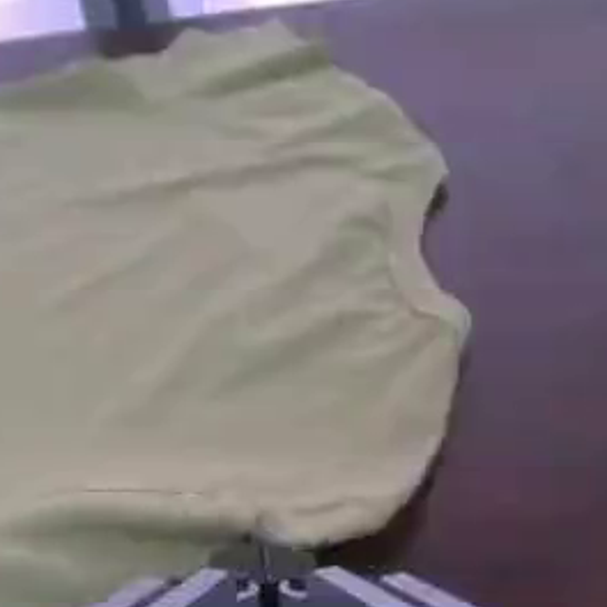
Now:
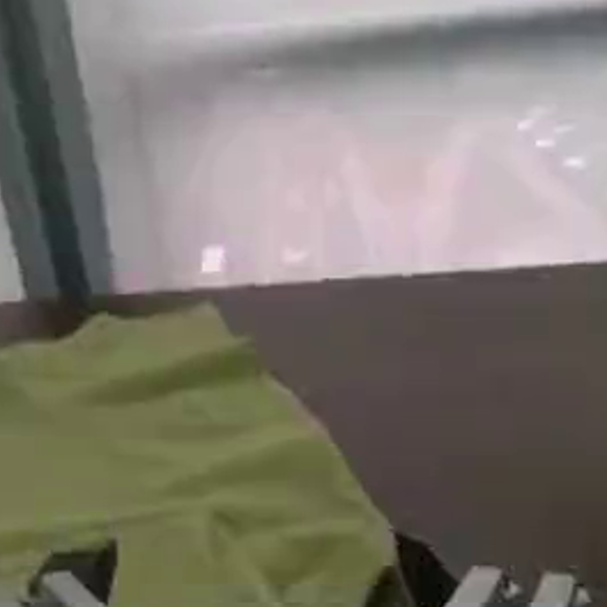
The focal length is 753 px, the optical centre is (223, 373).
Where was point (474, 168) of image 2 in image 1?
out of view
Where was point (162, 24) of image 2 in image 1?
out of view
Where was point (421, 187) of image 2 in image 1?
out of view
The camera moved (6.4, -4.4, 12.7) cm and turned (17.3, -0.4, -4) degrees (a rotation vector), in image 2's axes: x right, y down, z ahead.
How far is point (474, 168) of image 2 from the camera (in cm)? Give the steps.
In image 1: out of view, so can't triangulate
Depth ≈ 71.2 cm
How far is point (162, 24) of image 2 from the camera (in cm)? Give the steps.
In image 1: out of view, so can't triangulate
Depth ≈ 68.2 cm
